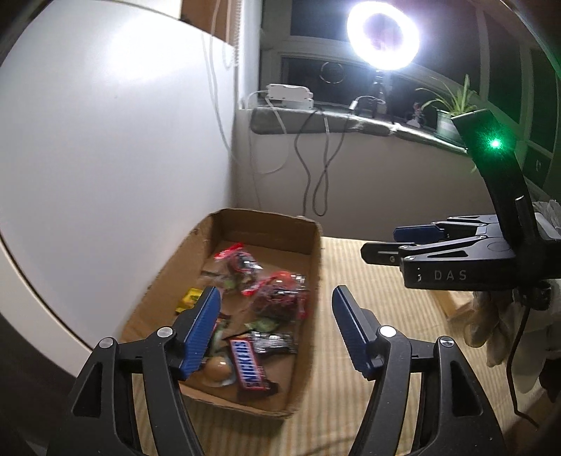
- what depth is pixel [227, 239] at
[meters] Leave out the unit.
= 0.356
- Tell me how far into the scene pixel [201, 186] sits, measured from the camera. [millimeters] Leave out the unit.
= 430
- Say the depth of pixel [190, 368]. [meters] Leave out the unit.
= 0.062
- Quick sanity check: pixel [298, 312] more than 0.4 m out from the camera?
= No.
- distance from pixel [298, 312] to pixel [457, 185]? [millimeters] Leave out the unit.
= 763
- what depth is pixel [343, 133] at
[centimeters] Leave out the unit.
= 54.7
